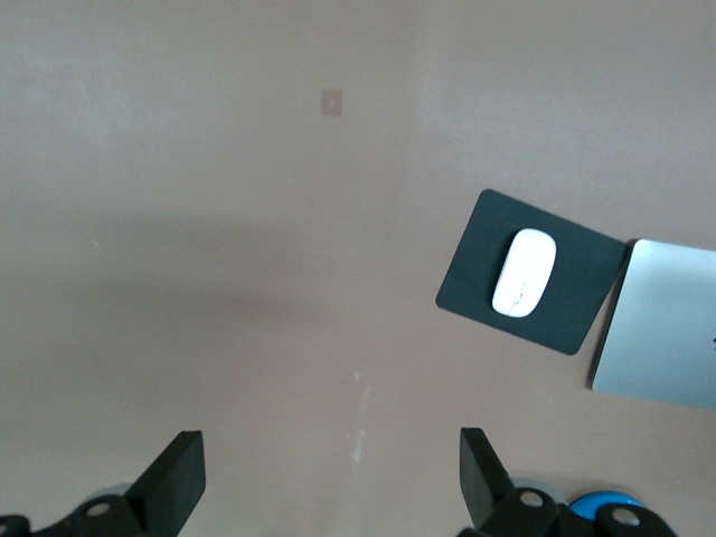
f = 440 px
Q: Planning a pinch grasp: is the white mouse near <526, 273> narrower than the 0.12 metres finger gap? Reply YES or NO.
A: YES
